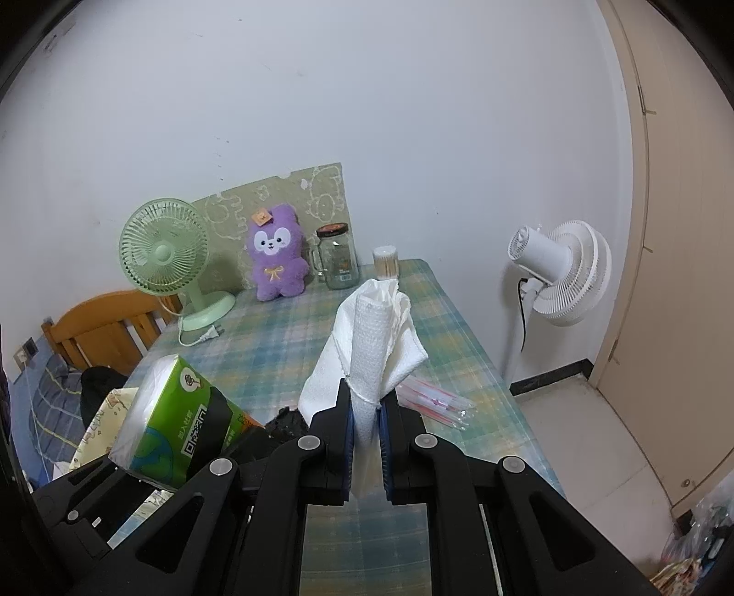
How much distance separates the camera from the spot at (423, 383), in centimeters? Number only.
33.4
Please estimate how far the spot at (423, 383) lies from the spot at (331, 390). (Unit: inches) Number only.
8.8
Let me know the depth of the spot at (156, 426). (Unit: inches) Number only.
3.0
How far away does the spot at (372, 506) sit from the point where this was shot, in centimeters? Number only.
22.9
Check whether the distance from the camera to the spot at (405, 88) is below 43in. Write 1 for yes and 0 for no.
1
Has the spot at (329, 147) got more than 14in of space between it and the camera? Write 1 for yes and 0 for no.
1
